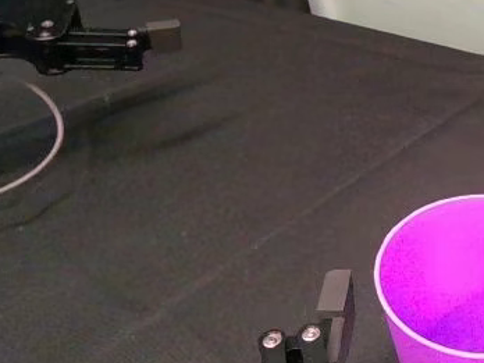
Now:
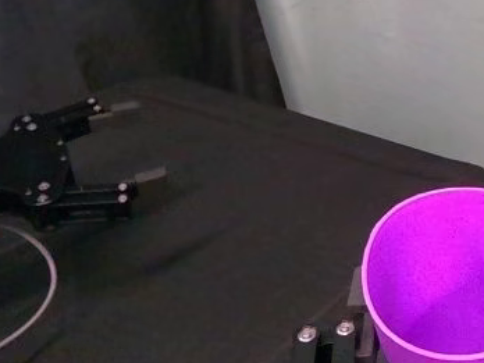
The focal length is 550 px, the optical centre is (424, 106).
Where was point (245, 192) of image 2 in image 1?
[268, 82]
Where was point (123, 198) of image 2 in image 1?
[132, 43]
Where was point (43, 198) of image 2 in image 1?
[46, 34]
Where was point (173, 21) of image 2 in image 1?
out of view
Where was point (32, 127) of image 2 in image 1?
out of view
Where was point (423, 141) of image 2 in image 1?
hidden
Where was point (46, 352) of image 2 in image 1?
[53, 210]
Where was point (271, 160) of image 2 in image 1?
[297, 56]
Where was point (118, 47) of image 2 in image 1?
out of view
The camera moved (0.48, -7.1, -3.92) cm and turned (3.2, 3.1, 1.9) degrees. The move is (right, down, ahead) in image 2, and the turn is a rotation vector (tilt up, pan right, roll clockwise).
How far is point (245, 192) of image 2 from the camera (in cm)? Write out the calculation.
Match in image 1: (268, 82)
Lens distortion: small
Corrected for the turn = (268, 82) rotated by (-3.2, -3.1, -1.9) degrees = (235, 118)
Shift in y = 118 - 192 = -74 px
Pixels from centre = 118 - 106 = 12 px
Depth = (focal length * move down - pixels from centre * move ahead) / shift = (550 * (-7.1) - 12 * (-3.92)) / (-74) = (-3905 - (-47.04)) / (-74) = -3857.96 / (-74) = 52.1 cm
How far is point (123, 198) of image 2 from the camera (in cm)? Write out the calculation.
Match in image 1: (132, 43)
Lens distortion: small
Corrected for the turn = (132, 43) rotated by (-3.2, -3.1, -1.9) degrees = (93, 83)
Shift in y = 83 - 198 = -115 px
Pixels from centre = 83 - 106 = -23 px
Depth = (focal length * move down - pixels from centre * move ahead) / shift = (550 * (-7.1) - (-23) * (-3.92)) / (-115) = (-3905 - 90.16) / (-115) = -3995.16 / (-115) = 34.7 cm
